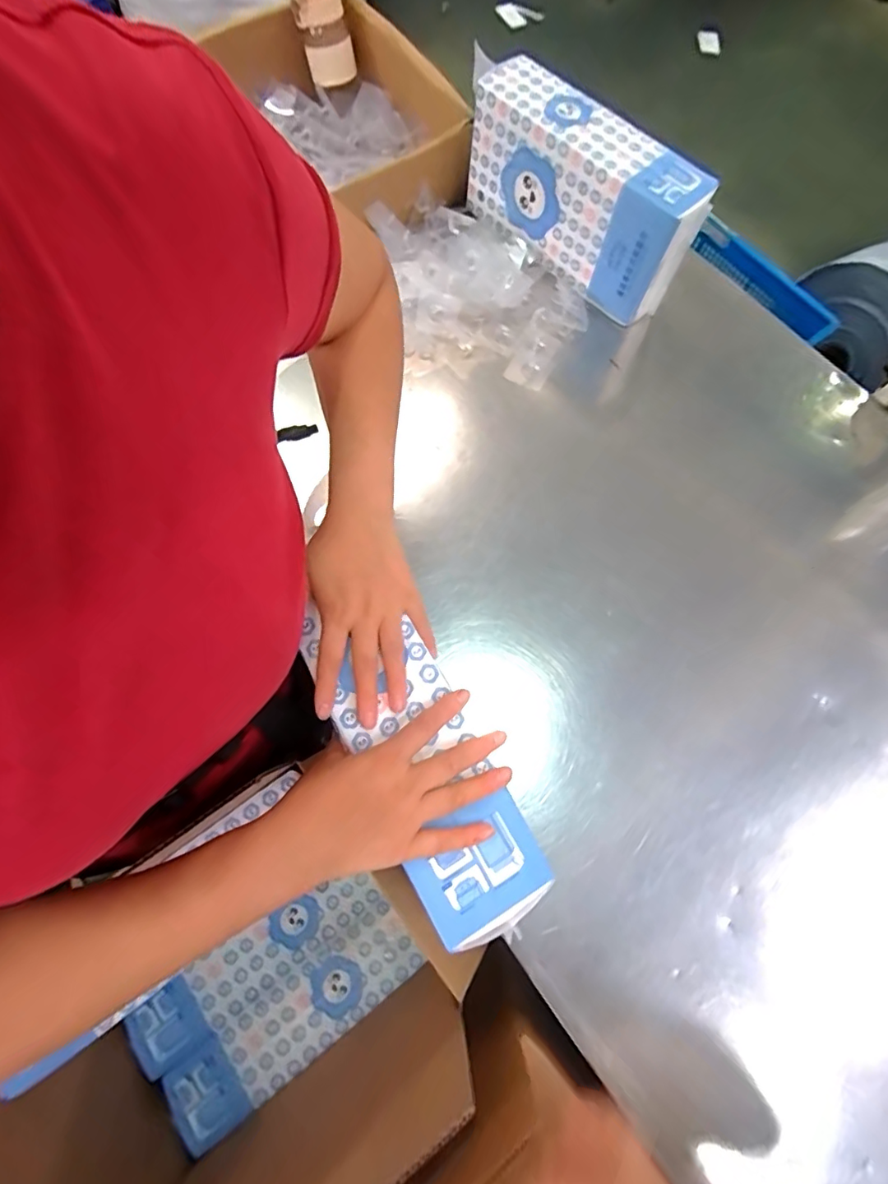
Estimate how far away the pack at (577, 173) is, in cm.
67.4
